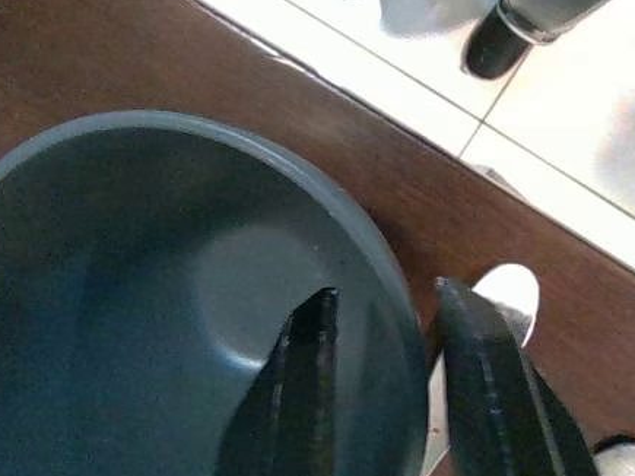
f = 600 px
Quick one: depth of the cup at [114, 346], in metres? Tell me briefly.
Approximately 0.155m.
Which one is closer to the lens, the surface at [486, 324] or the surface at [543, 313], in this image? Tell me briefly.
Should be the surface at [486, 324].
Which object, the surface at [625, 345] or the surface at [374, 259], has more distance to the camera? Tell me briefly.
The farther one is the surface at [625, 345].
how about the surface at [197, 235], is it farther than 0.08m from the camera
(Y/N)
Y.
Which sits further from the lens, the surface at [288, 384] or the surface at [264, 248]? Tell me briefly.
It would be the surface at [264, 248].
